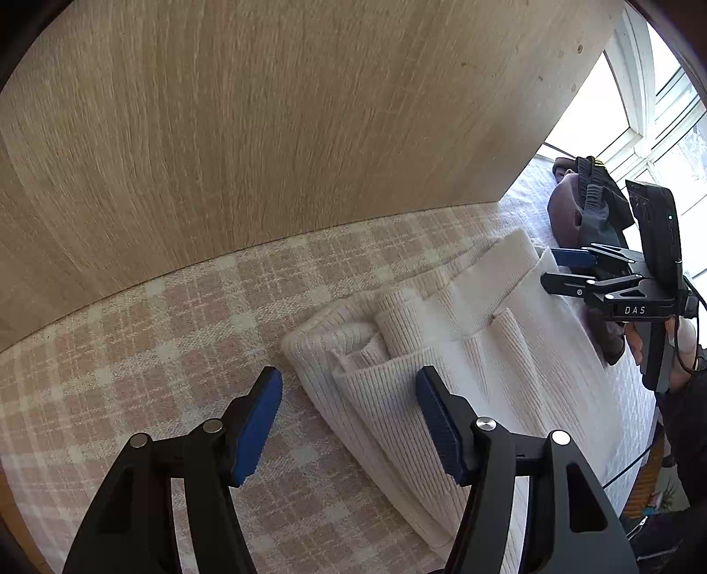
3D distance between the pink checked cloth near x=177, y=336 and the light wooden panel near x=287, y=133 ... 0.139 m
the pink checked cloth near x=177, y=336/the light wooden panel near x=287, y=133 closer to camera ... the light wooden panel
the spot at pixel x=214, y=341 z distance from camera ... 0.155 m
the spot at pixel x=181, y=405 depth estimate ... 0.137 m
